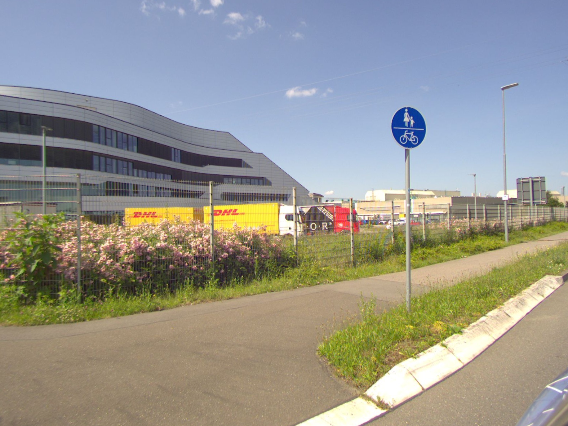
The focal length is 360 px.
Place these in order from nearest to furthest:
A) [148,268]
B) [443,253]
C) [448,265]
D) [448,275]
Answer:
[148,268] < [448,275] < [448,265] < [443,253]

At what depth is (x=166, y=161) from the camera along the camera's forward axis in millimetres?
68952

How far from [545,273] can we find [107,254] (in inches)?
347

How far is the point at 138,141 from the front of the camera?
203ft

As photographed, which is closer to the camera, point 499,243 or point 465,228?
point 499,243

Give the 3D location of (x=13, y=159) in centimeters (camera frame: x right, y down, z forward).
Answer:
(-3530, -677, 4531)

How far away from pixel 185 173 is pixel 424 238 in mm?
66865

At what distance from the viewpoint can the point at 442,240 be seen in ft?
50.7

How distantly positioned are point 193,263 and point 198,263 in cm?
23

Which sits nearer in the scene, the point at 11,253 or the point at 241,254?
the point at 11,253

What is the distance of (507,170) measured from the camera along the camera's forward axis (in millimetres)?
19103

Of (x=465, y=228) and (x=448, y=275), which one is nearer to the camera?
(x=448, y=275)

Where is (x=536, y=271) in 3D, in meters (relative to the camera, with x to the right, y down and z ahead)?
(5.66, 1.25, 8.27)

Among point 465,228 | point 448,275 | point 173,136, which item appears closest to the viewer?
point 448,275

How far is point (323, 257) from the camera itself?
401 inches

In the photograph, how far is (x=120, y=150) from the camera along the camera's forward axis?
5723 cm

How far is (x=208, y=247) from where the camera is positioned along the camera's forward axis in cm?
735

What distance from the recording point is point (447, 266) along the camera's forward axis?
35.0ft

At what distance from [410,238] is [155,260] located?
10.0 meters

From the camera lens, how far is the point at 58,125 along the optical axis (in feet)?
159

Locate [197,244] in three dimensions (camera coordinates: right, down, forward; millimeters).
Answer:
(-1769, 625, 7258)

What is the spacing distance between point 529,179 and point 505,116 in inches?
683

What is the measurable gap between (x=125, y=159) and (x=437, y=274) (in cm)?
5873
